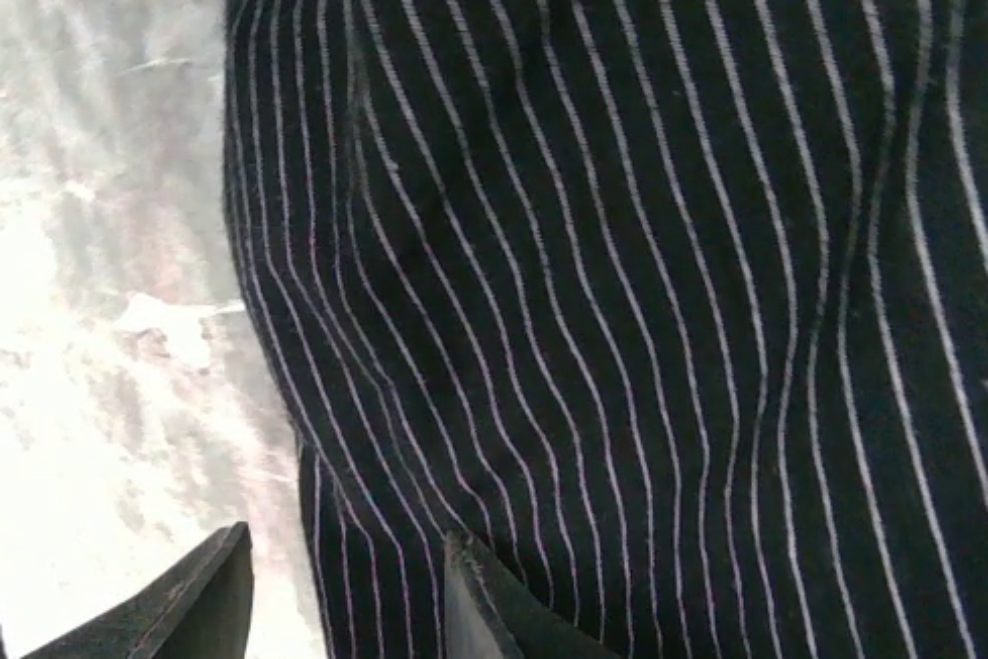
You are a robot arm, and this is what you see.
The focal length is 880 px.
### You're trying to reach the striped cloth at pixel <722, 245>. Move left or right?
right

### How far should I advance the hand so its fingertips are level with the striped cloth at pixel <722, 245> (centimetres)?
1

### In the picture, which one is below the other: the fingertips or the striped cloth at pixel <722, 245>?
the fingertips

